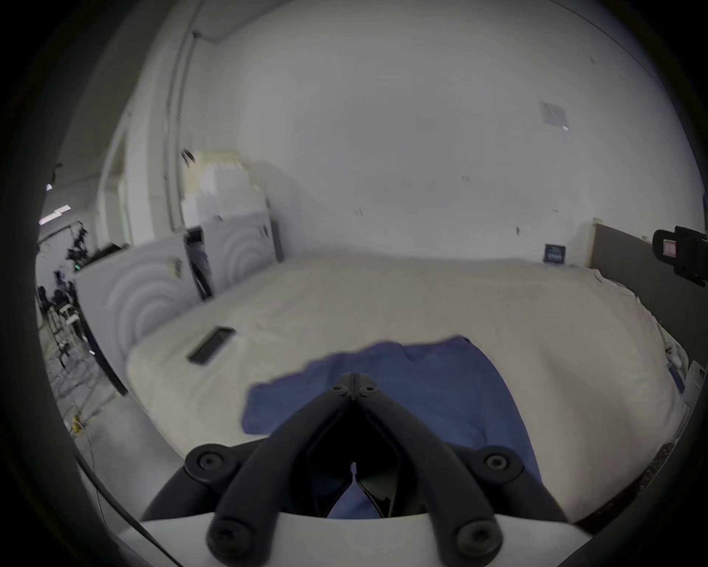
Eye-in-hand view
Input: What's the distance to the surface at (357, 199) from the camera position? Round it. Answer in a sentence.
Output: The surface at (357, 199) appears at a camera distance of 122 centimeters.
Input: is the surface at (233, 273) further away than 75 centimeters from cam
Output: yes
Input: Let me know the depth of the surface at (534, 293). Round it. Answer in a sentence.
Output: The camera is separated from the surface at (534, 293) by 61 centimeters.
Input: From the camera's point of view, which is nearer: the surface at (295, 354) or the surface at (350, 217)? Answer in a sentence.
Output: Comparing the surface at (295, 354) and the surface at (350, 217), the smaller distance from the camera belongs to the surface at (295, 354).
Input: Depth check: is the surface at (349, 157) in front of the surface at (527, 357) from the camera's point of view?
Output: no
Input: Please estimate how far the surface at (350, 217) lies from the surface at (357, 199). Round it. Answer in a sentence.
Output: In the real scene, the surface at (350, 217) and the surface at (357, 199) are separated by 12 centimeters, point to point.
